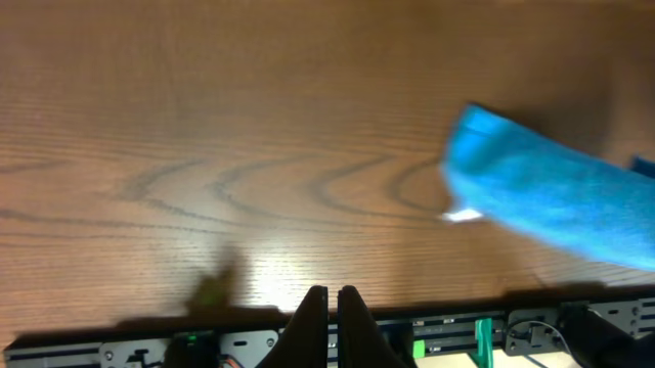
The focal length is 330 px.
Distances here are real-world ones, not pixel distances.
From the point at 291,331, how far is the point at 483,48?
0.427 meters

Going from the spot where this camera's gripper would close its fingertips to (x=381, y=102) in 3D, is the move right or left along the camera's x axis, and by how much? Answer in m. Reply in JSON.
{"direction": "right", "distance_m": 0.061}

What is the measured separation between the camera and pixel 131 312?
0.400 metres

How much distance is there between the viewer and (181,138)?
37.3 cm

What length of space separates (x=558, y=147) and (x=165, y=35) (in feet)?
1.496

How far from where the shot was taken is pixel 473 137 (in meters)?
0.408

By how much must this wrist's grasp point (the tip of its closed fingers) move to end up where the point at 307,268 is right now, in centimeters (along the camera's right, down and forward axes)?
(-2.7, 7.1, 32.2)

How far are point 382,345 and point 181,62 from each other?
38.1cm

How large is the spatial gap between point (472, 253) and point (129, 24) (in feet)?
1.599

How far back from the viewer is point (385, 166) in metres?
0.406

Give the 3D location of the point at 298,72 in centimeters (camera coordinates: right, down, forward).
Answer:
(-3.6, -12.7, 37.6)

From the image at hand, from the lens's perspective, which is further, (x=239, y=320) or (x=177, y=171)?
(x=239, y=320)

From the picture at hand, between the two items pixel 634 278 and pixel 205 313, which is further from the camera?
pixel 634 278

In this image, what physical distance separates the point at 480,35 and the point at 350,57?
15.9cm

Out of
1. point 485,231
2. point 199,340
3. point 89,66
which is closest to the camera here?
point 89,66

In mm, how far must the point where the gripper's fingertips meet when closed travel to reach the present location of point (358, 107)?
322

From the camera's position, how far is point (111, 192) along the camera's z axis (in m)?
0.374

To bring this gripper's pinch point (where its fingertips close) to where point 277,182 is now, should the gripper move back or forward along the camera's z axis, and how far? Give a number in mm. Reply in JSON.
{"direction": "forward", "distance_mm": 299}

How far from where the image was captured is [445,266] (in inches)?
17.29

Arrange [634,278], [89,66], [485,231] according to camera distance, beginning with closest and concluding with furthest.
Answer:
[89,66] < [485,231] < [634,278]

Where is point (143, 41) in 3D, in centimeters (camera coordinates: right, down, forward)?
(-19.9, -15.3, 35.2)

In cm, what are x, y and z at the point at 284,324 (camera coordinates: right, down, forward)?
(-5.9, 17.8, 42.1)

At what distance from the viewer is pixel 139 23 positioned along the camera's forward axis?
1.144 feet

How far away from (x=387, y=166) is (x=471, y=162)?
0.104 metres

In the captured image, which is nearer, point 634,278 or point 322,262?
point 322,262

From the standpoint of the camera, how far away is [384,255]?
426 millimetres

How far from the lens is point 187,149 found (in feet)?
1.234
